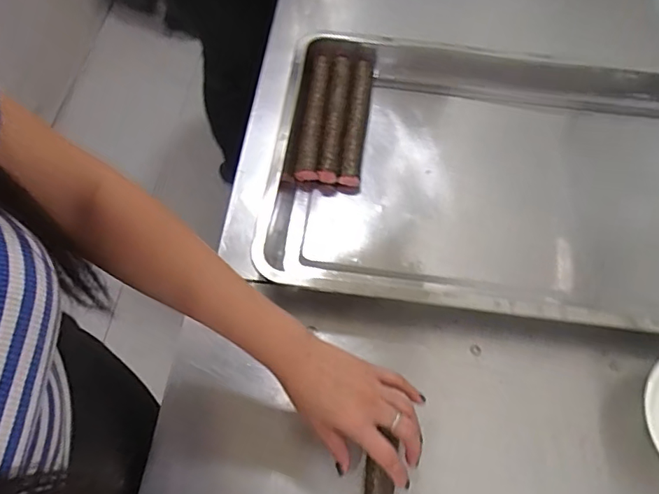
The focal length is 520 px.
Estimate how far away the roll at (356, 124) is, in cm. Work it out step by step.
Edges: (364, 59), (348, 187)
Actual span ≈ 16.9 cm
Span in pixels = sqrt((364 - 348)^2 + (187 - 59)^2) = 129 px
Distance = focal length * actual span / span in pixels = 520 * 16.9 / 129 = 68.1 cm
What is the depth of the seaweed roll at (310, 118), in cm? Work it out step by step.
Edges: (318, 55), (305, 181)
Actual span ≈ 16.7 cm
Span in pixels = sqrt((318 - 305)^2 + (181 - 55)^2) = 127 px
Distance = focal length * actual span / span in pixels = 520 * 16.7 / 127 = 68.4 cm
